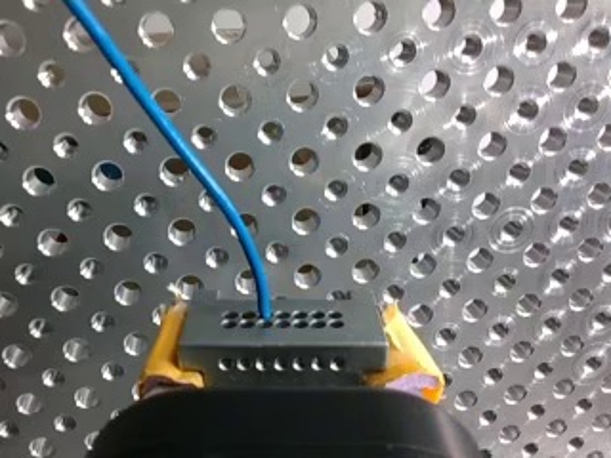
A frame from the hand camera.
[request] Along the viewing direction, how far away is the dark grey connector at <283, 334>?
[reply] That's 12.1 cm.
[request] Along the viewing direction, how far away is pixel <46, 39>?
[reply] That's 15.5 cm.
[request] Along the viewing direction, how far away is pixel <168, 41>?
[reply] That's 16.0 cm.
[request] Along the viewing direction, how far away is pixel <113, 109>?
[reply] That's 16.5 cm.
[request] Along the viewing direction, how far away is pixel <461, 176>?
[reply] That's 19.3 cm.
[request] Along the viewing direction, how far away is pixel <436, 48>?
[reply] That's 17.3 cm.
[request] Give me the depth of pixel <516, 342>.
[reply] Roughly 22.0 cm from the viewpoint.
